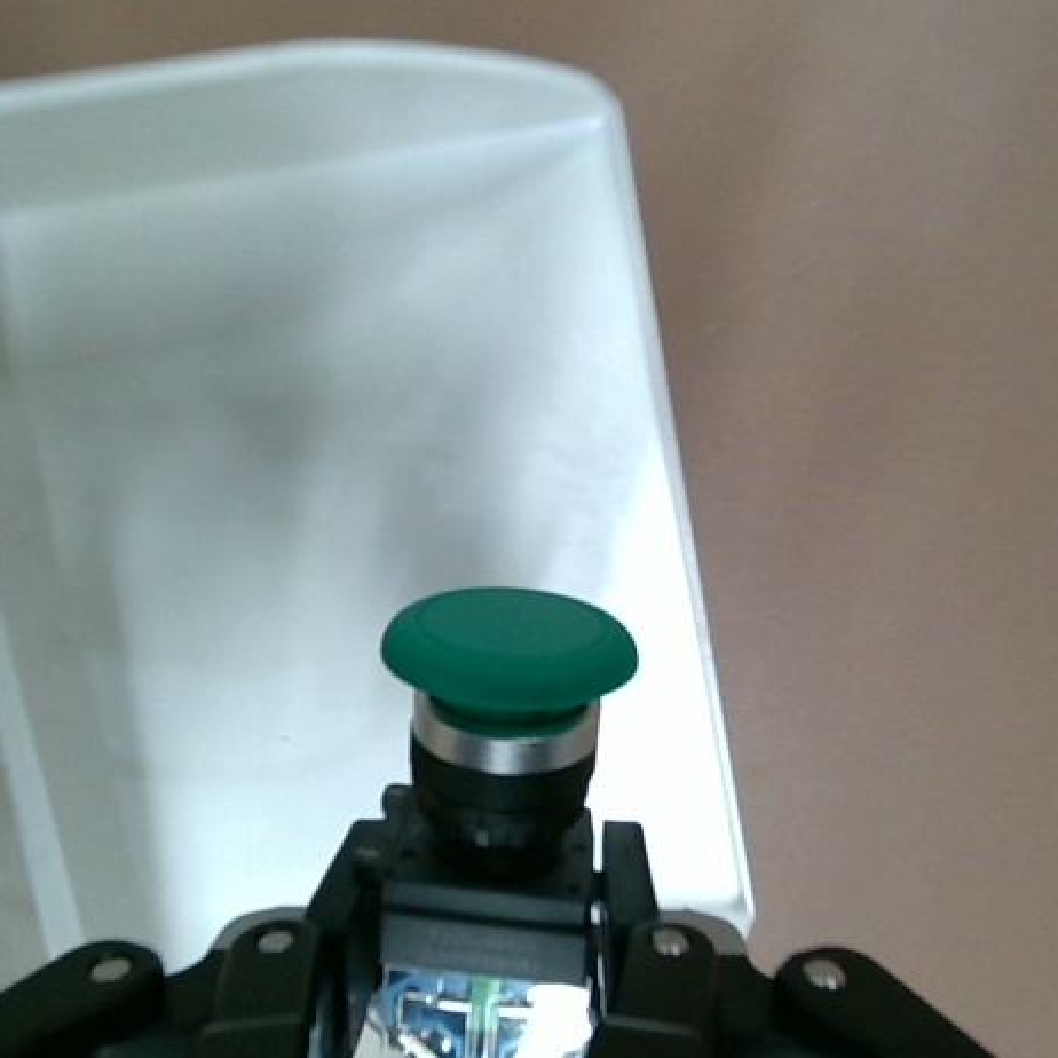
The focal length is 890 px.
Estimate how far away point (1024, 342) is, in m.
0.35
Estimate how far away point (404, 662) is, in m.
0.13
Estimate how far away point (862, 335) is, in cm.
34.4
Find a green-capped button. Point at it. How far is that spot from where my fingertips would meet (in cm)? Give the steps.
Where the fingertips would meet: pixel (501, 875), depth ≈ 16.4 cm
Green-capped button: pixel (491, 651), depth ≈ 13.3 cm
Ahead = object depth − fingertip depth = 13.3 − 16.4 = -3.1 cm
Right of the fingertips ≈ 0.1 cm
Down from the fingertips ≈ -4.5 cm
Total distance = √(ahead² + right² + down²) = √((-3.1)² + 0.1² + (-4.5)²) = 5.5 cm
